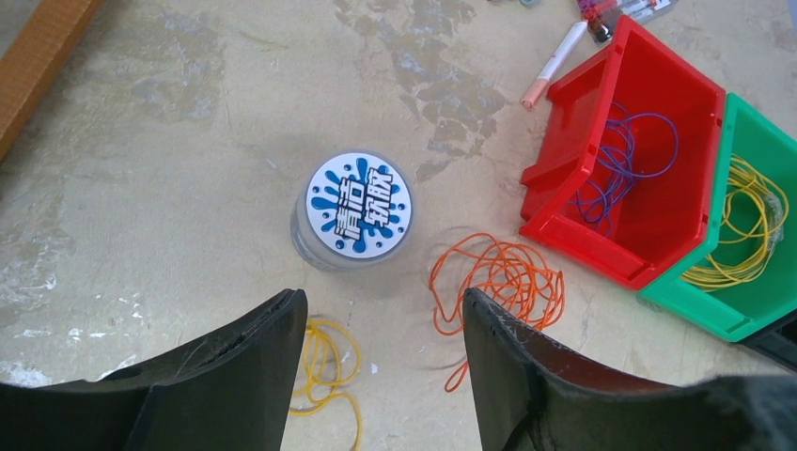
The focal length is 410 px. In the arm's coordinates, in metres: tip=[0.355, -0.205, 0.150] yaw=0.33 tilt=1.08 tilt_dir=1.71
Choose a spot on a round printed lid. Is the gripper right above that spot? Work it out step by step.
Round printed lid: at (358, 192)
Spot straight below the gripper: (323, 307)
Gap right in the image ≈ 0.004 m
Gap up in the image ≈ 0.060 m
Image right, in the arm's axes = (cos(yaw), sin(yaw)) = (cos(0.33), sin(0.33)) = (0.946, 0.324)
Image up, in the arm's axes = (-sin(yaw), cos(yaw)) = (-0.324, 0.946)
Move = gap right * image right + gap up * image up = 0.004 * (0.946, 0.324) + 0.060 * (-0.324, 0.946) = (-0.016, 0.058) m
Goal = tip + move = (0.355, -0.205) + (-0.016, 0.058) = (0.339, -0.147) m
Distance to move = sqrt((-0.016)^2 + 0.058^2) = 0.060 m
Lined up (within 0.02 m)? 0.060 >= 0.02, so no
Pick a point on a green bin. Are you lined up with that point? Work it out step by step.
Green bin: at (734, 310)
Spot straight below the gripper: (323, 307)
Gap right in the image ≈ 0.342 m
Gap up in the image ≈ 0.000 m
Image right, in the arm's axes = (cos(yaw), sin(yaw)) = (cos(0.33), sin(0.33)) = (0.946, 0.324)
Image up, in the arm's axes = (-sin(yaw), cos(yaw)) = (-0.324, 0.946)
Move = gap right * image right + gap up * image up = 0.342 * (0.946, 0.324) + 0.000 * (-0.324, 0.946) = (0.324, 0.111) m
Goal = tip + move = (0.355, -0.205) + (0.324, 0.111) = (0.679, -0.094) m
Distance to move = sqrt(0.324^2 + 0.111^2) = 0.342 m
Lined up (within 0.02 m)? 0.342 >= 0.02, so no
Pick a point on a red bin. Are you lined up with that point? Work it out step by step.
Red bin: at (634, 75)
Spot straight below the gripper: (323, 307)
Gap right in the image ≈ 0.242 m
Gap up in the image ≈ 0.195 m
Image right, in the arm's axes = (cos(yaw), sin(yaw)) = (cos(0.33), sin(0.33)) = (0.946, 0.324)
Image up, in the arm's axes = (-sin(yaw), cos(yaw)) = (-0.324, 0.946)
Move = gap right * image right + gap up * image up = 0.242 * (0.946, 0.324) + 0.195 * (-0.324, 0.946) = (0.166, 0.263) m
Goal = tip + move = (0.355, -0.205) + (0.166, 0.263) = (0.521, 0.058) m
Distance to move = sqrt(0.166^2 + 0.263^2) = 0.311 m
Lined up (within 0.02 m)? 0.311 >= 0.02, so no
